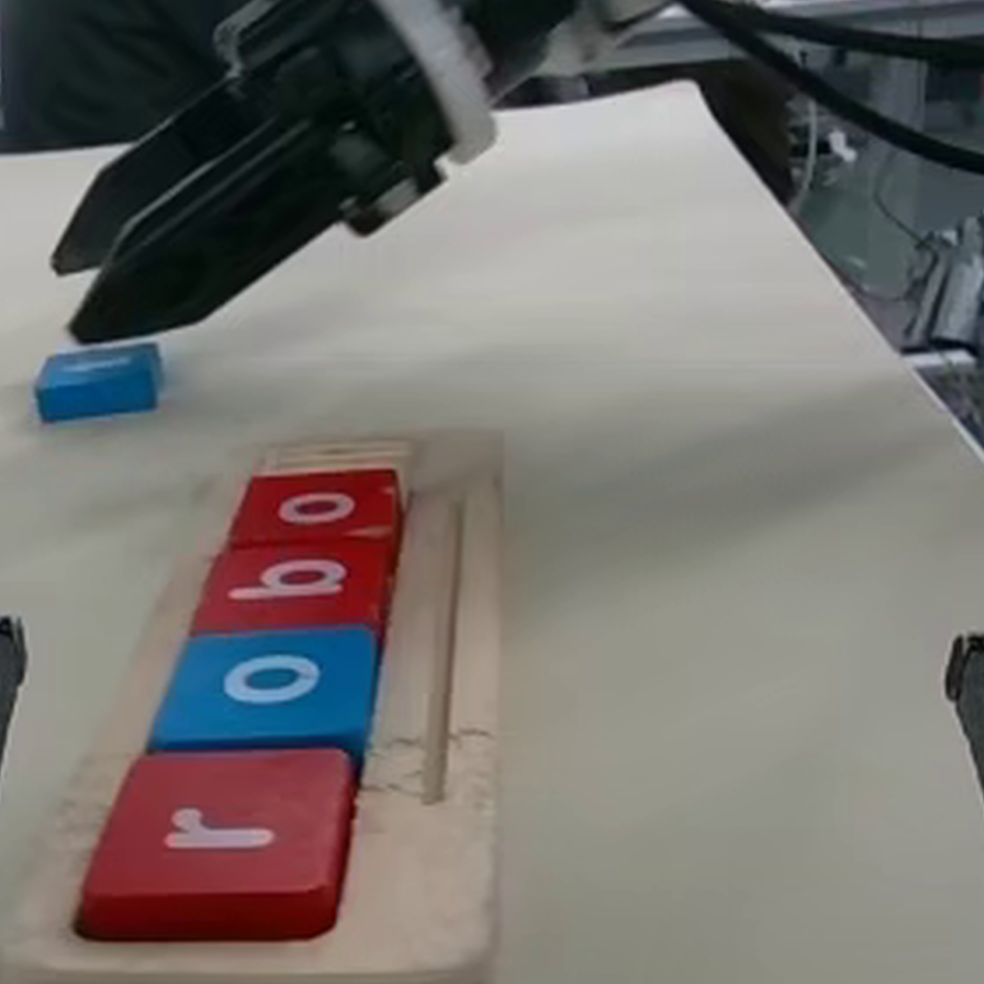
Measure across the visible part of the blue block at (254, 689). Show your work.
Real size ≈ 3.0 cm
Edges: (168, 685), (371, 695)
Size in the image = √((371 − 168)² + (695 − 685)²) = 203 px
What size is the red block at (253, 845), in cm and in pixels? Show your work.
Real size ≈ 3.1 cm
Edges: (99, 845), (348, 845)
Size in the image = 348 − 99 = 249 px
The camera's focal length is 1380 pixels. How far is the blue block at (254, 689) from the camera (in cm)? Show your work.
Depth = focal length × real size / size in the image = 1380 × 3.0 / 203 = 20.4 cm
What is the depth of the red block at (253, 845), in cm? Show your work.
Depth = focal length × real size / size in the image = 1380 × 3.1 / 249 = 17.2 cm
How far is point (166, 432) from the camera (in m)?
0.337
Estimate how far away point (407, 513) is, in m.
0.273
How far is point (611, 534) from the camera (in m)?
0.265
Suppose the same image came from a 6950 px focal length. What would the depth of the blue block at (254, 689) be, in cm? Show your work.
Depth = focal length × real size / size in the image = 6950 × 3.0 / 203 = 102.7 cm
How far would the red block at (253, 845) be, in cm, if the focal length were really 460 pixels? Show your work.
Depth = focal length × real size / size in the image = 460 × 3.1 / 249 = 5.7 cm
